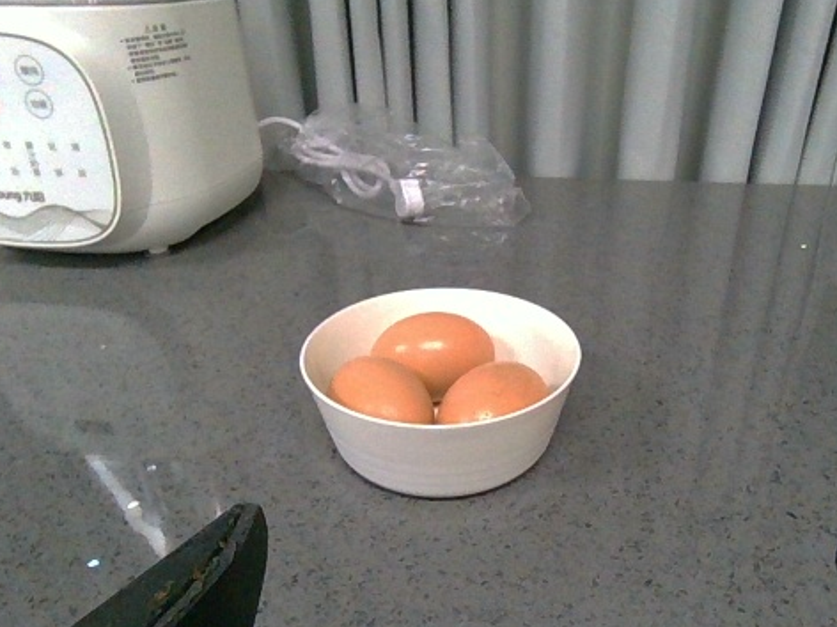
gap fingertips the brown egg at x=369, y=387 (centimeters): 19
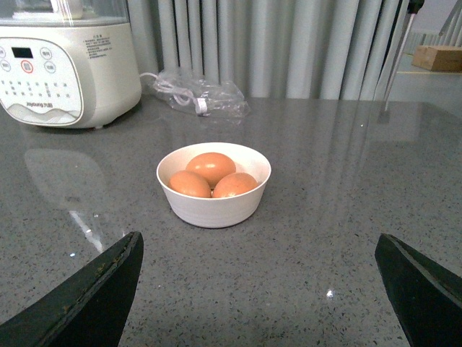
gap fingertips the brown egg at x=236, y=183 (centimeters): 18
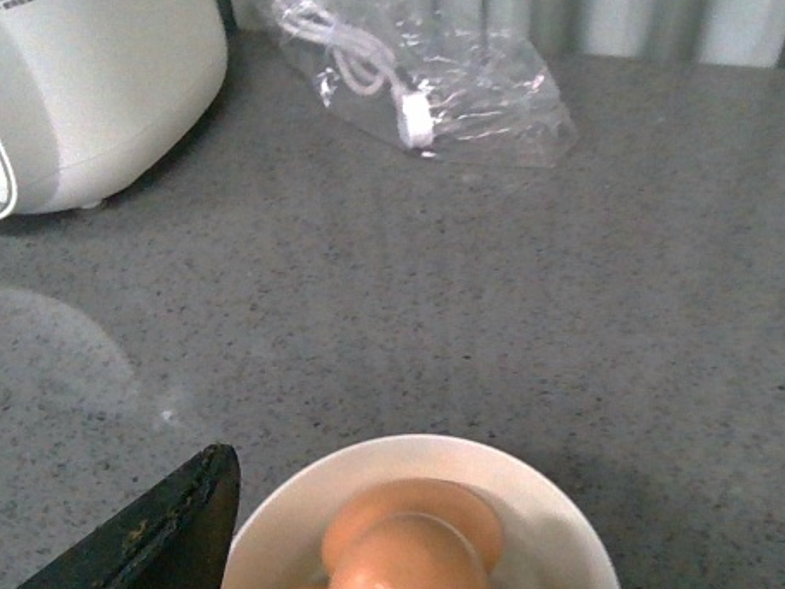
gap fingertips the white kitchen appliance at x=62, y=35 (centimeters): 32
